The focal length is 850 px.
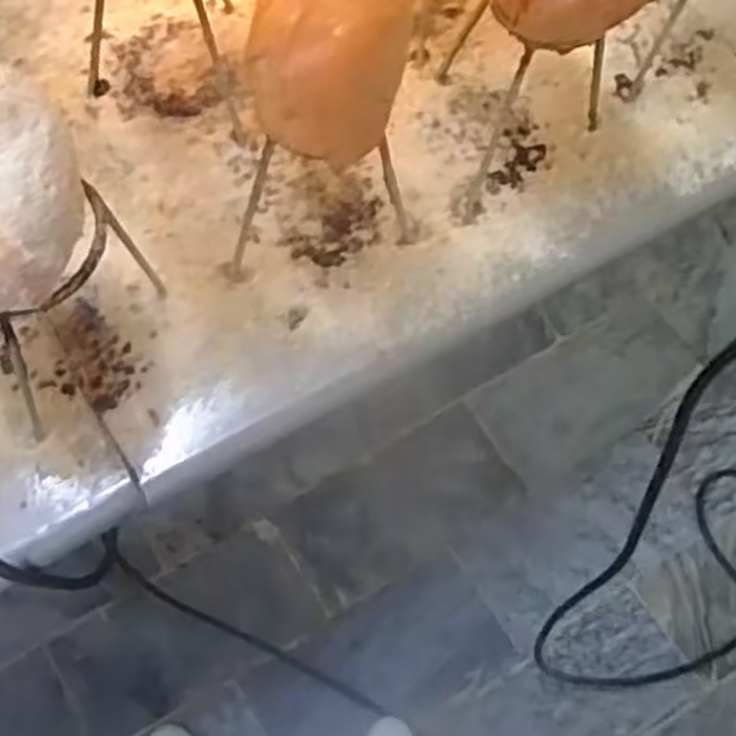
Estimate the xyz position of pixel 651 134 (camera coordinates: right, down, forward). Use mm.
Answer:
(262, -215, 840)

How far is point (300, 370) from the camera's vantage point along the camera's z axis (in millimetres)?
712

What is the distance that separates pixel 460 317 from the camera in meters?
0.737

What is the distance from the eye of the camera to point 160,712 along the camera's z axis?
4.218 ft

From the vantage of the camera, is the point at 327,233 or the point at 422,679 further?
the point at 422,679

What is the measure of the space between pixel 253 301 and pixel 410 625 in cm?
87.4

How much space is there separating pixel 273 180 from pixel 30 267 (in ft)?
0.998

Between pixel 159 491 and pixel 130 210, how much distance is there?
0.828 ft

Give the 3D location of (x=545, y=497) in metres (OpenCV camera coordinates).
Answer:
(0.323, 0.238, 1.570)

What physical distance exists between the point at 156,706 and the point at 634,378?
104.7cm

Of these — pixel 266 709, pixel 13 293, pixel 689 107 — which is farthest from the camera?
pixel 266 709

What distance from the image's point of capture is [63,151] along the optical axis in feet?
1.732

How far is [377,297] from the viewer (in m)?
0.738

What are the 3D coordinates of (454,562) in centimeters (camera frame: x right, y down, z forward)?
(15.0, 34.0, 147.5)

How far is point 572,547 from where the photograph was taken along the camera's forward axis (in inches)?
60.98

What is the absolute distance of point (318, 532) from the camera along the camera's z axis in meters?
1.437

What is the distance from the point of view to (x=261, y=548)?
1.406 meters

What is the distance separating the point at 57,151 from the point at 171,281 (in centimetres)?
21.3

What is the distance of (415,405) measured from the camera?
1.523 m

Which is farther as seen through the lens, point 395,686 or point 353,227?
point 395,686

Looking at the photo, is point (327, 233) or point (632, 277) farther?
point (632, 277)

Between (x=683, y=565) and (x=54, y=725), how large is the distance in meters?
1.091

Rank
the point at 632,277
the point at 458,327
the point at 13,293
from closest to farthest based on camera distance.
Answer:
the point at 13,293 < the point at 458,327 < the point at 632,277
